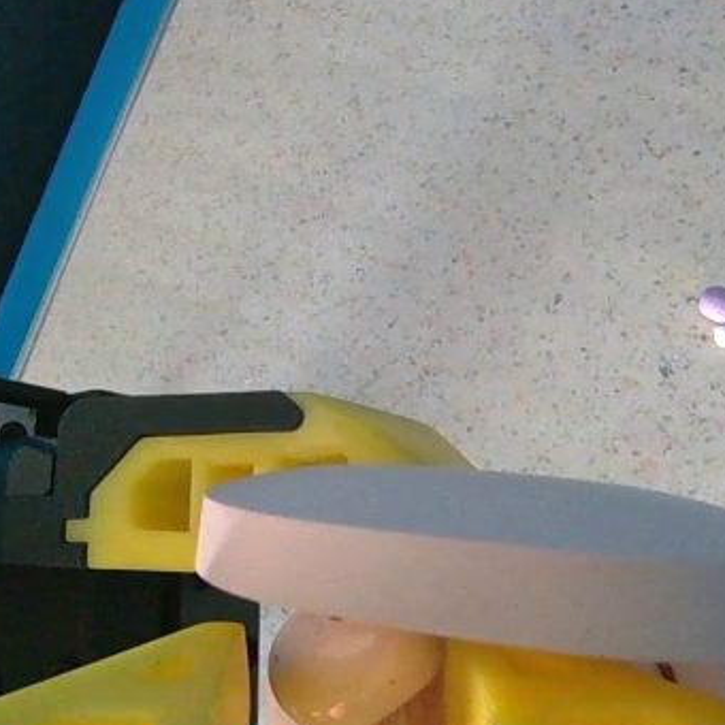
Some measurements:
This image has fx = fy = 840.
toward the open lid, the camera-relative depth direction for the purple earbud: closer
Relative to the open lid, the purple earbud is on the right in the image.
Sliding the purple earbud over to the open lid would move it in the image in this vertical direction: down.
